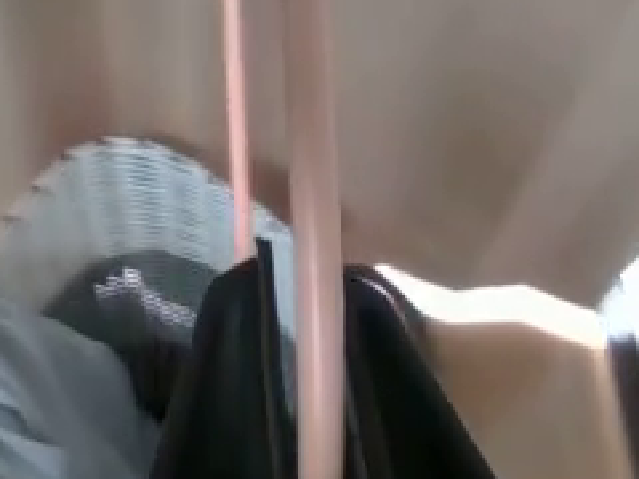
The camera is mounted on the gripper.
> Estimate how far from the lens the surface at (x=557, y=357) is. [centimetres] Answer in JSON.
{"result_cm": 127.6}
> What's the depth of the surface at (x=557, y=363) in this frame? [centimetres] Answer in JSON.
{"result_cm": 127.3}
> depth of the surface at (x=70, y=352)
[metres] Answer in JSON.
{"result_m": 0.730}
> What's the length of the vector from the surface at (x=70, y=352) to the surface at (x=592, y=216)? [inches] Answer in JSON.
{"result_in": 26.7}
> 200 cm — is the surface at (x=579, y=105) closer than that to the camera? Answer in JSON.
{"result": true}
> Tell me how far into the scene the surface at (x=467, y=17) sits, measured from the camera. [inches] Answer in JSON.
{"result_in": 32.0}
